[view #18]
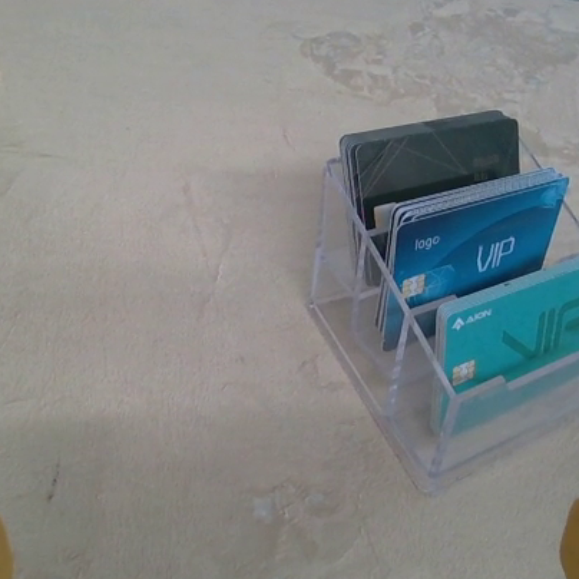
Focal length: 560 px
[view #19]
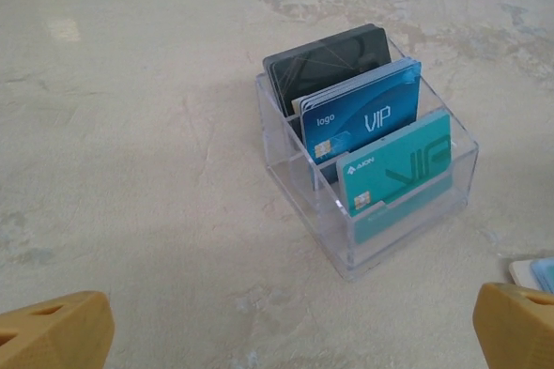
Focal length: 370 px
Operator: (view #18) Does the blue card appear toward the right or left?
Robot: right
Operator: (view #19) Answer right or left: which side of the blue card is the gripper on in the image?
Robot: left
